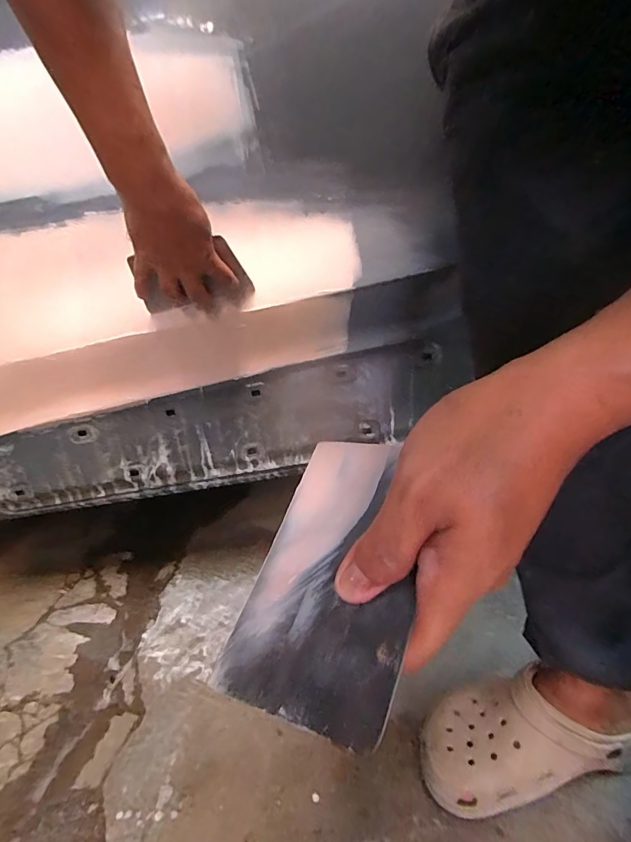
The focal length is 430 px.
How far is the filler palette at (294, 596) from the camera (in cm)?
21.2
